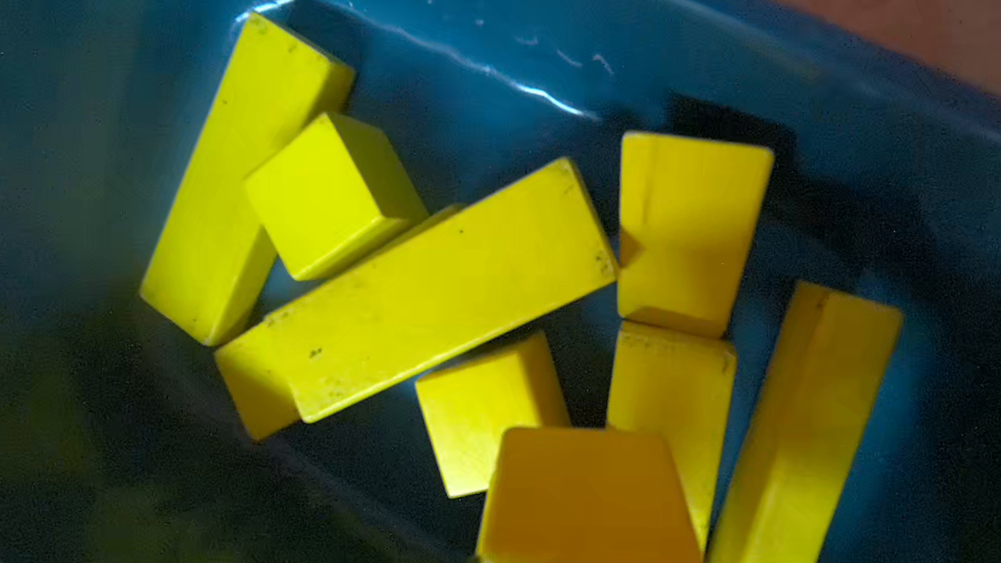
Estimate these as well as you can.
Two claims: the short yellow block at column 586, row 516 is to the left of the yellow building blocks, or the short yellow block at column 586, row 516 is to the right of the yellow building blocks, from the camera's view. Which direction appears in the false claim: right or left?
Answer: left
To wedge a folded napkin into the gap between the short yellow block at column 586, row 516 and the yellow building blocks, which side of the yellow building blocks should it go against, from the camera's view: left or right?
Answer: right
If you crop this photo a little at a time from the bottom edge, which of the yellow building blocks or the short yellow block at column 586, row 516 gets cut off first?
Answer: the short yellow block
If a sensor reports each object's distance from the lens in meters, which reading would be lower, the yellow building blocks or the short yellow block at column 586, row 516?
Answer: the short yellow block
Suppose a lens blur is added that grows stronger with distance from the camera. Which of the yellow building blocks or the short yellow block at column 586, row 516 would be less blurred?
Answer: the short yellow block
